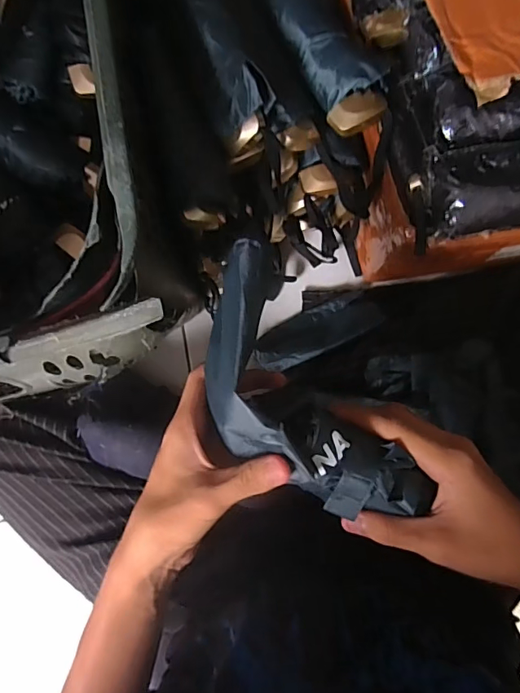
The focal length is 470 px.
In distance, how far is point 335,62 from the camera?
1.338 feet

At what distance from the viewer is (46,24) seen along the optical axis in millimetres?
428

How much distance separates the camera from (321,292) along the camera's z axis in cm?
61.3

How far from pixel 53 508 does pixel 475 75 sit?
0.522 m

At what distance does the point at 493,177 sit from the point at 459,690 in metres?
0.369

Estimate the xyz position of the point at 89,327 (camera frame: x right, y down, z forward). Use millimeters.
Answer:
(-105, -12, 288)

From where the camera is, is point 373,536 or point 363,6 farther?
point 363,6

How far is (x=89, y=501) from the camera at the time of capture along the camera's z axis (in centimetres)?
49.9

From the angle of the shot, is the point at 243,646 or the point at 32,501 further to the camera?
the point at 32,501

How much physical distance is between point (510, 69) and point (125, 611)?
39.2cm

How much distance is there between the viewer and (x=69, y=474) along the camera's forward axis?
49.3cm

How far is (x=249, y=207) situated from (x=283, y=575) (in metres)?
0.353

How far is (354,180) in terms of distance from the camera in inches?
18.06

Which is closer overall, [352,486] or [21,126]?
[352,486]

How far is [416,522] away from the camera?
28.0 centimetres

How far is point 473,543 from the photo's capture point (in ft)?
0.894

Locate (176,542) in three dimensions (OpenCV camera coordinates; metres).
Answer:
(-0.050, 0.116, 0.277)

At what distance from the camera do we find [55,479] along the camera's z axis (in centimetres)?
49.2

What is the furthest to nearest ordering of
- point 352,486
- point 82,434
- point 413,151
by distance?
point 82,434, point 413,151, point 352,486

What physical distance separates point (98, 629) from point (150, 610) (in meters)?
0.032

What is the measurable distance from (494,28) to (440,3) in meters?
0.037

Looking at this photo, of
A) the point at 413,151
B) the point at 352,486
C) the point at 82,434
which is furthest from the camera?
the point at 82,434

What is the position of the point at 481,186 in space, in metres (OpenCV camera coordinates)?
(0.184, -0.133, 0.398)
